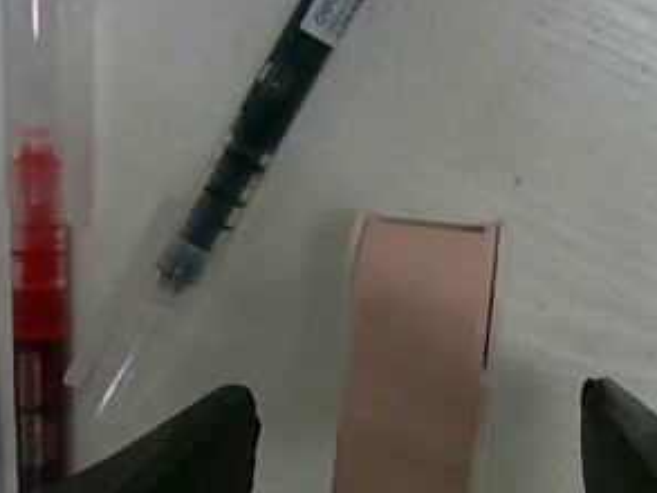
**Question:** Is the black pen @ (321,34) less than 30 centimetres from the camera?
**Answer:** Yes

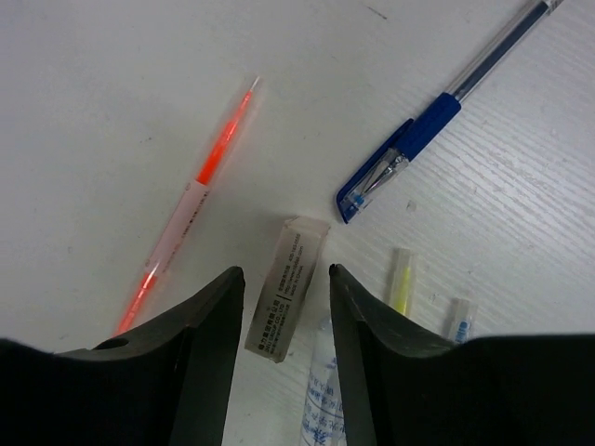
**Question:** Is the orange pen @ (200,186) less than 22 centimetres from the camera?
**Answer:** Yes

